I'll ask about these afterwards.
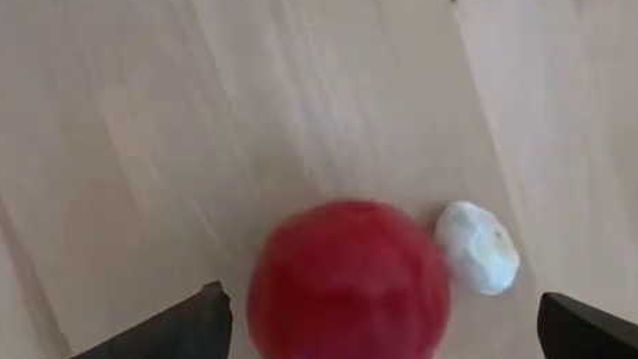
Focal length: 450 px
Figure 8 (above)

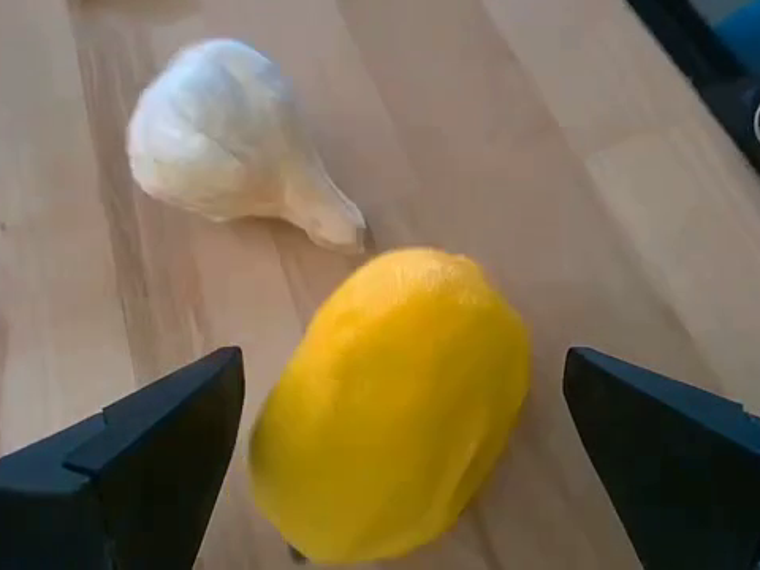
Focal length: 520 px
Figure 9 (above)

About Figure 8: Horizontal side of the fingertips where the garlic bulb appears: right
